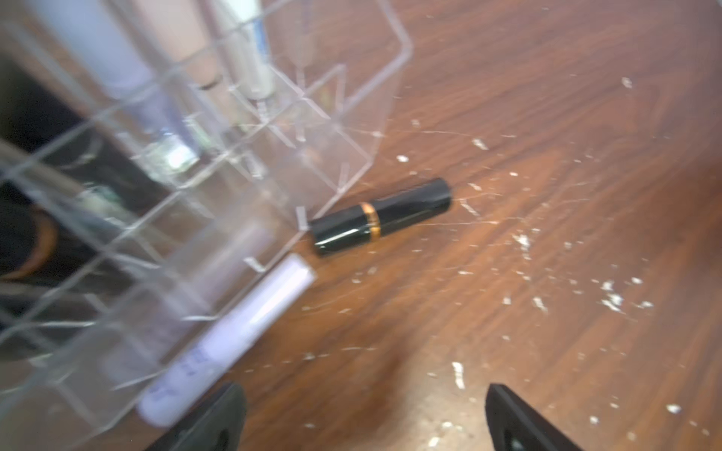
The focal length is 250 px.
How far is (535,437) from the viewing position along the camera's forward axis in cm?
6.6

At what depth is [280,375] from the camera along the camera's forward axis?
0.124 metres

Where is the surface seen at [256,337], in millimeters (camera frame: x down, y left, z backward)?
(41, 49, -120)

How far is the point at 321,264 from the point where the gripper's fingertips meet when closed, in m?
0.064

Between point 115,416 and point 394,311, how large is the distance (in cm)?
13.2

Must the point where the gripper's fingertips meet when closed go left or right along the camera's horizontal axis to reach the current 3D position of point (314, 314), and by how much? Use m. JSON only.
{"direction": "left", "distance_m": 0.025}

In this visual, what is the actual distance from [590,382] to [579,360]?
0.013 metres

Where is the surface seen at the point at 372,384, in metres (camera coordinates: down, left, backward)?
(0.066, -0.006, -0.130)

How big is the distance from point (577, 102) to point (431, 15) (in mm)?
137

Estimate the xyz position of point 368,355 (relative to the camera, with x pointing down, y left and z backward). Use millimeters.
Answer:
(54, -4, -133)

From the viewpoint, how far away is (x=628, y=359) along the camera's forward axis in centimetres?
16.0

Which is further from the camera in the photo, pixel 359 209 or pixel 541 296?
pixel 541 296

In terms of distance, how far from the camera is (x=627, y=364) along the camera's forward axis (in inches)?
6.26

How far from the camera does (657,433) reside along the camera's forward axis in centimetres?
15.2

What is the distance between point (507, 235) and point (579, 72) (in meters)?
0.172

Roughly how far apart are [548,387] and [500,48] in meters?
0.237

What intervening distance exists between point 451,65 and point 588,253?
161mm

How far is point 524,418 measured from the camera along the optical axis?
0.238 ft

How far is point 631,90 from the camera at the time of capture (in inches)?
8.87

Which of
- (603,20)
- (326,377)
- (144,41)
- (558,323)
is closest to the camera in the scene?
(144,41)

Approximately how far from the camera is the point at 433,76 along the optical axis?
189 millimetres

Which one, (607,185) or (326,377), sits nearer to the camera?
(326,377)

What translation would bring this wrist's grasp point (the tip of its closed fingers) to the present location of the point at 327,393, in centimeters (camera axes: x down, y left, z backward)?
(1.8, 1.7, -3.0)

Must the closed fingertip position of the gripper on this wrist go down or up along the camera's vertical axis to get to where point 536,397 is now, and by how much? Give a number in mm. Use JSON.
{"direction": "down", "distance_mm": 30}

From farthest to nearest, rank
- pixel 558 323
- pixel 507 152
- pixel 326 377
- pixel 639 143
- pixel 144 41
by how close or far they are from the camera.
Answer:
pixel 639 143
pixel 507 152
pixel 558 323
pixel 326 377
pixel 144 41

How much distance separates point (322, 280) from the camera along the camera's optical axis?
5.41 inches
